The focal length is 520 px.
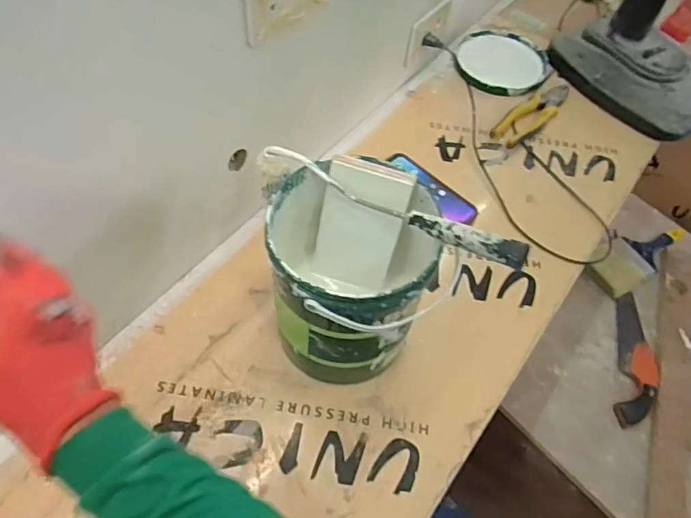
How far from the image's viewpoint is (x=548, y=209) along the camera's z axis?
810mm

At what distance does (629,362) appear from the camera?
0.944m

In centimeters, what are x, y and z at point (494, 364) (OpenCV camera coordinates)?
(19.0, 13.4, 66.2)

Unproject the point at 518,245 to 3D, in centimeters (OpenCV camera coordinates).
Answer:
(15.0, -1.2, 45.0)

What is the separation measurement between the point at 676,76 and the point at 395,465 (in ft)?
2.794

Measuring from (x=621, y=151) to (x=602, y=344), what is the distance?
1.158ft

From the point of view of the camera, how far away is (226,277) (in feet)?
2.325

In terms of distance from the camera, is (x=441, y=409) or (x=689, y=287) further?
(x=689, y=287)

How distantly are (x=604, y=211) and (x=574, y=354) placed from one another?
0.283 metres

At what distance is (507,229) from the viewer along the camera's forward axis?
77.9 cm

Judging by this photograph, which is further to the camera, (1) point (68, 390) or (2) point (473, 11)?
(2) point (473, 11)

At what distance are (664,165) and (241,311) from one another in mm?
1837

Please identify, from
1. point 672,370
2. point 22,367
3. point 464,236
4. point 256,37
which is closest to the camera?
point 22,367

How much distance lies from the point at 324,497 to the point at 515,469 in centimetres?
65.8

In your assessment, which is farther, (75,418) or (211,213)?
(211,213)

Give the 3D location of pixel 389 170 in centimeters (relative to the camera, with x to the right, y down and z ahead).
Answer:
(4.5, -9.1, 53.2)

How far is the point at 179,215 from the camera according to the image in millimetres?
631

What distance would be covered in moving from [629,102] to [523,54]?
216 mm

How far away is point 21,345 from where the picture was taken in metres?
0.348

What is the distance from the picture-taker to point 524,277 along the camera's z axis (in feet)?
2.430

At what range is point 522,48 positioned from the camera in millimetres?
1018

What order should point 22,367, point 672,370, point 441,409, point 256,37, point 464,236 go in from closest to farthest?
1. point 22,367
2. point 464,236
3. point 256,37
4. point 441,409
5. point 672,370

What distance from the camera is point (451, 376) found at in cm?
65.4
